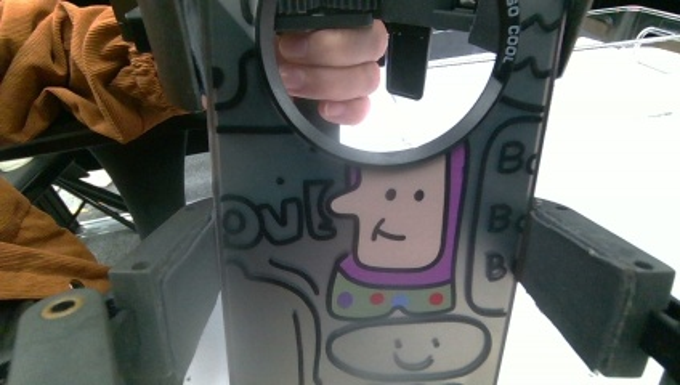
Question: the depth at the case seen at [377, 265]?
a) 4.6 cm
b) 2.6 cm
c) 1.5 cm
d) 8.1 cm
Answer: d

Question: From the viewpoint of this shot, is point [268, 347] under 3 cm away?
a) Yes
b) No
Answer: b

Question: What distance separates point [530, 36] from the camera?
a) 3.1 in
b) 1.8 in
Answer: a

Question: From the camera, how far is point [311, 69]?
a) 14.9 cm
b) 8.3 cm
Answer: a

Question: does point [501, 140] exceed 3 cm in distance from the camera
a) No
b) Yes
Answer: b

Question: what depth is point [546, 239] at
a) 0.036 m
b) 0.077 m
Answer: b

